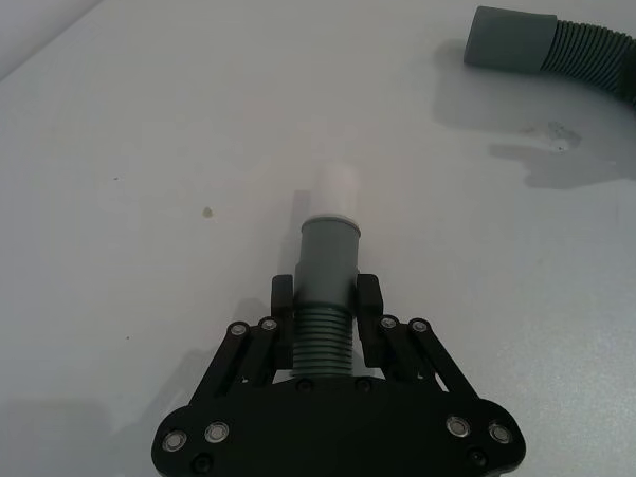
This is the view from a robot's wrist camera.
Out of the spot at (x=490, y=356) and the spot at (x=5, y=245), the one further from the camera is the spot at (x=5, y=245).
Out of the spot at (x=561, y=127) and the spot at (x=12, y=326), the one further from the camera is the spot at (x=561, y=127).
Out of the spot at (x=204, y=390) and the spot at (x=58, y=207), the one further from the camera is the spot at (x=58, y=207).
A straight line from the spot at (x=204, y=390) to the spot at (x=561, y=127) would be 22.1 cm long.
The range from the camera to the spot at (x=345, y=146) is 23.3 cm.
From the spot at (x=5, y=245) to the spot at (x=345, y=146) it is 18.9 cm.
